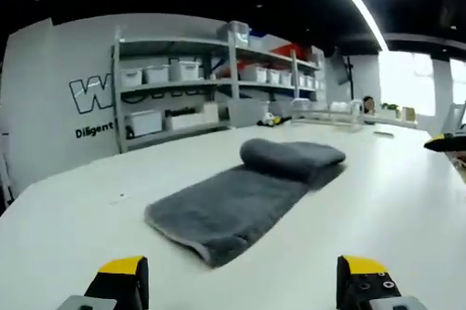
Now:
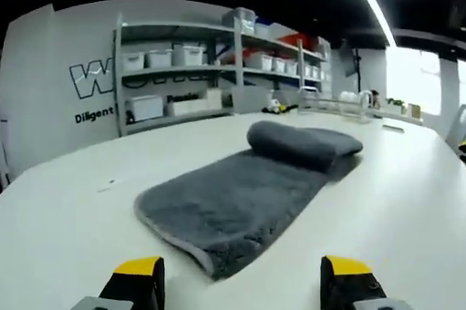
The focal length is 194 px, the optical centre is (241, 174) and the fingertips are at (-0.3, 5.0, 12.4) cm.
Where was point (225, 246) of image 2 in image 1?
[219, 241]
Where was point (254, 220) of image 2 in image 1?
[242, 222]
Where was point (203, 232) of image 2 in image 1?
[202, 232]
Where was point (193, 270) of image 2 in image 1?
[194, 260]
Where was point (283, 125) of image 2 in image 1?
[271, 142]
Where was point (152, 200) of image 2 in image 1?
[160, 209]
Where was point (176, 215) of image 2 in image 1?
[180, 220]
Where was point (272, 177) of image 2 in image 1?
[259, 188]
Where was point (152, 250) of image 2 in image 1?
[159, 248]
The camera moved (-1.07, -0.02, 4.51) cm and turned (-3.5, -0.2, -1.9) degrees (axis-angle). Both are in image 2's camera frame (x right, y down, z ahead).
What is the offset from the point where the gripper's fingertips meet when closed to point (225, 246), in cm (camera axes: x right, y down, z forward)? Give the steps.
In image 1: (219, 241)
Lens distortion: small
With the camera's turn undone = (219, 241) rotated by (3.5, 0.2, 1.9) degrees = (218, 227)
Shift in y = 227 − 246 = -19 px
Pixels from centre = 227 − 174 = 53 px
Depth = (focal length × move down − pixels from centre × move ahead) ÷ shift = (194 × (-0.02) − 53 × 4.51) ÷ (-19) = (-3.88 − 239.03) ÷ (-19) = -242.91 ÷ (-19) = 12.8 cm
Right of the camera ≈ -1.1 cm
Down from the camera ≈ 5.0 cm
Offset = (right, down, depth) − fingertips = (-1.1, 5.0, 12.8) − (-0.3, 5.0, 12.4) = (-0.8, 0.0, 0.4) cm
Between the fingers? yes
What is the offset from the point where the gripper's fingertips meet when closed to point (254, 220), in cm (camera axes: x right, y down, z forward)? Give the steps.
In image 1: (242, 222)
Lens distortion: small
With the camera's turn undone = (242, 222) rotated by (3.5, 0.2, 1.9) degrees = (241, 210)
Shift in x = 241 − 254 = -13 px
Pixels from centre = 241 − 241 = 0 px
Depth = (focal length × move right − pixels from centre × move ahead) ÷ shift = (194 × (-1.07) − 0 × 4.51) ÷ (-13) = (-207.58 − 0) ÷ (-13) = -207.58 ÷ (-13) = 16.0 cm
Right of the camera = (x − centre x) × depth ÷ focal length = (254 − 241) × 16.0 ÷ 194 = 1.1 cm
Down from the camera = (y − centre y) × depth ÷ focal length = (220 − 174) × 16.0 ÷ 194 = 3.8 cm
Offset = (right, down, depth) − fingertips = (1.1, 3.8, 16.0) − (-0.3, 5.0, 12.4) = (1.4, -1.2, 3.6) cm
Between the fingers? no
